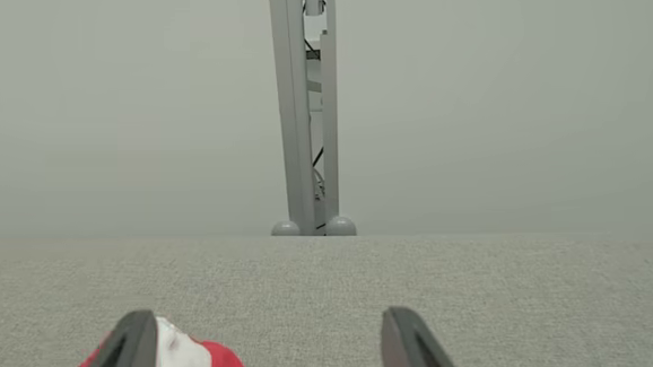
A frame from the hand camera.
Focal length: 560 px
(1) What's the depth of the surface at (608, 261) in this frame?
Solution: Approximately 39.1 centimetres
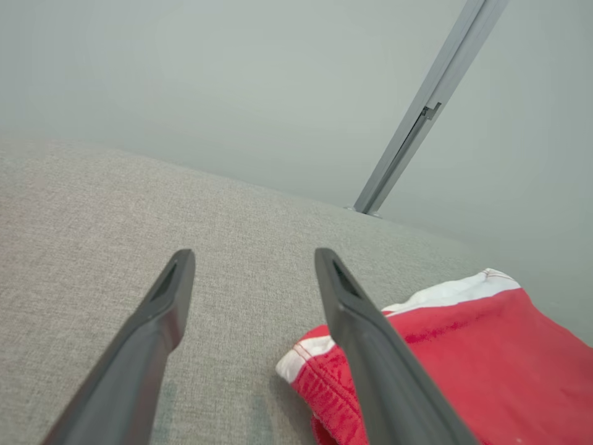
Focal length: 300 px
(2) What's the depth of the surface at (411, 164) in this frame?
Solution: Approximately 70.1 centimetres
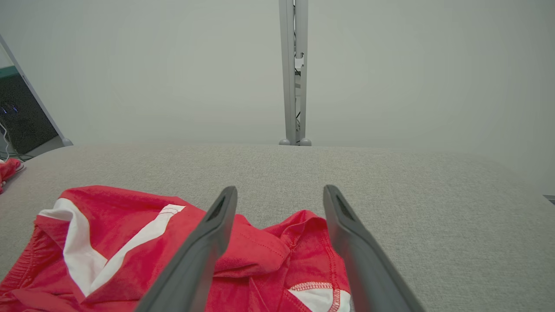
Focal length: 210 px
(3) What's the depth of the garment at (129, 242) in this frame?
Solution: Approximately 19.1 centimetres
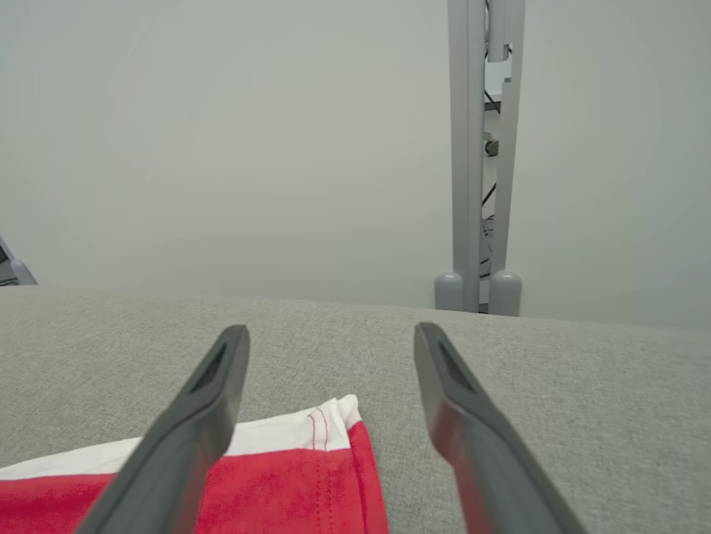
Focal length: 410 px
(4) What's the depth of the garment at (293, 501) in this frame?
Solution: Approximately 15.5 centimetres
